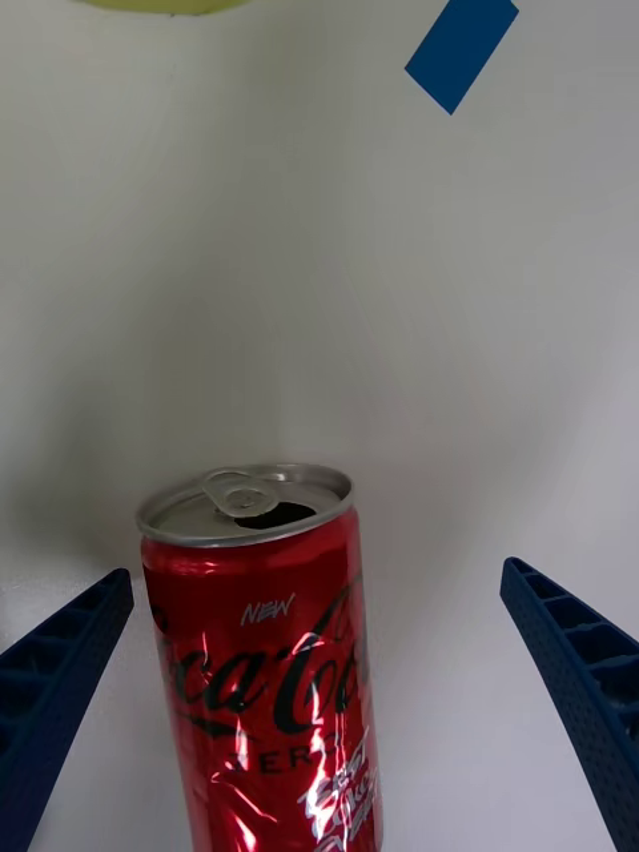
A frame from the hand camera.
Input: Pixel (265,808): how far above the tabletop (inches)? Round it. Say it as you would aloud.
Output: two inches
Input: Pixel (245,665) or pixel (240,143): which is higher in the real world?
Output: pixel (245,665)
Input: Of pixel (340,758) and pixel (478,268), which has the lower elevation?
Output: pixel (478,268)
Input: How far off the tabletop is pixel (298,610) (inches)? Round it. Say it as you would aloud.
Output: two inches
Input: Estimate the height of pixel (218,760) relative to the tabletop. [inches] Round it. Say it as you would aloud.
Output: two inches
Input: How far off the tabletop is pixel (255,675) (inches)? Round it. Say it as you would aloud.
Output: two inches
